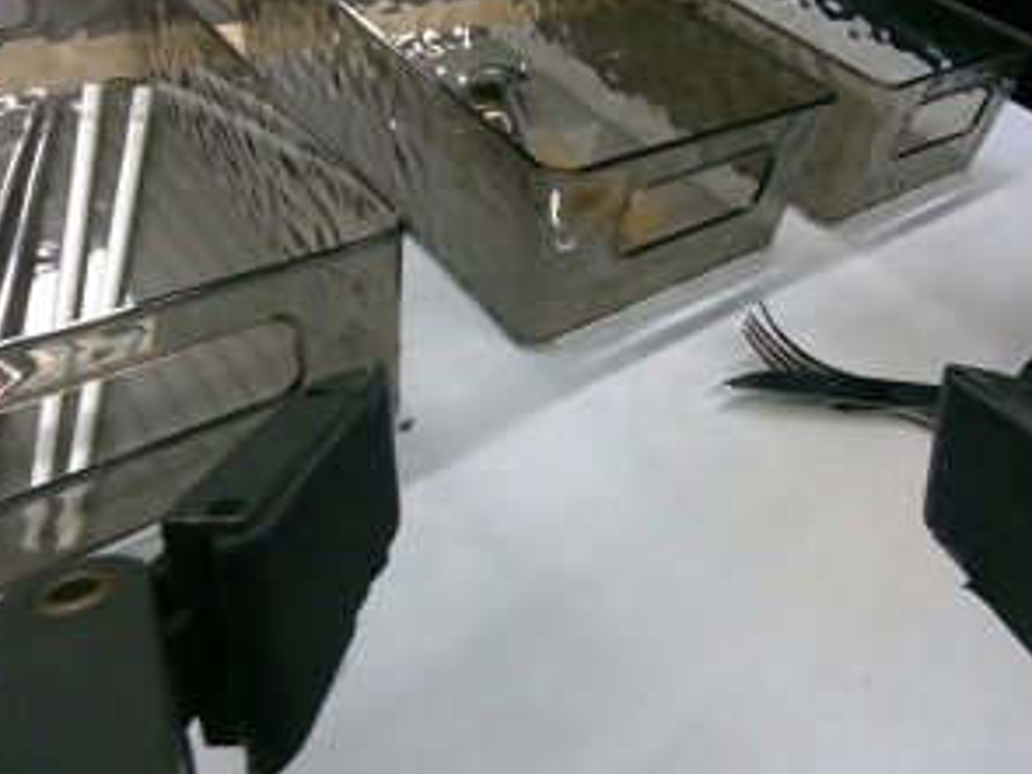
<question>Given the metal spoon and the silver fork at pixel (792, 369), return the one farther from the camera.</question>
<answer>the metal spoon</answer>
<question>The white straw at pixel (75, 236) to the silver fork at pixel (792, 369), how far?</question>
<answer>about 27.7 centimeters</answer>
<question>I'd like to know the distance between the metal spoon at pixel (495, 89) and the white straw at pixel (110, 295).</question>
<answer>about 23.0 centimeters</answer>
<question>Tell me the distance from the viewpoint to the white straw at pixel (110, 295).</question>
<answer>about 26.4 centimeters</answer>
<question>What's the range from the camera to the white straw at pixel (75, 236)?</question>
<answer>about 28.1 centimeters</answer>
